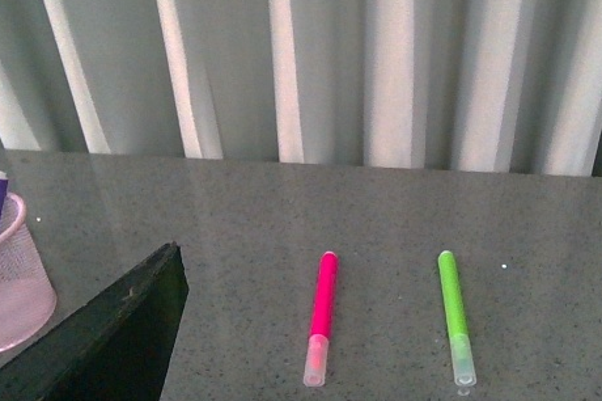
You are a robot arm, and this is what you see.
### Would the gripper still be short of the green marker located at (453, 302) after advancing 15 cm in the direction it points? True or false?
true

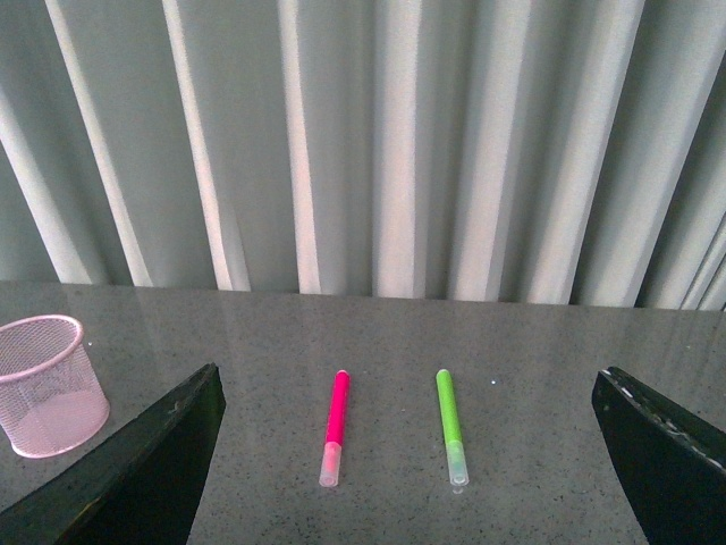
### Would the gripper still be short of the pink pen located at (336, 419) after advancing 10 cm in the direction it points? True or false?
true

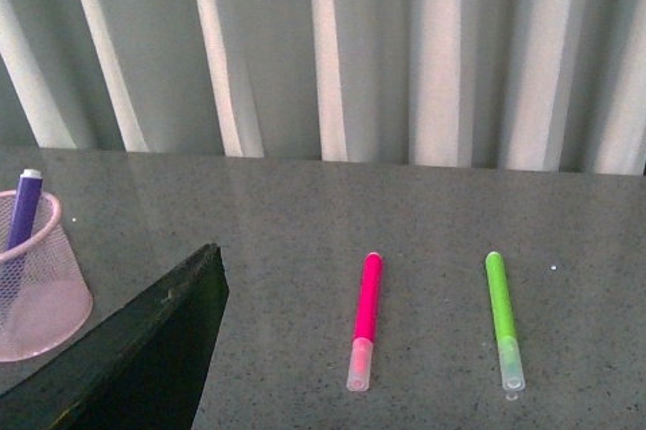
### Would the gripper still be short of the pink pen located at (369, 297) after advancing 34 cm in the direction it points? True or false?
false

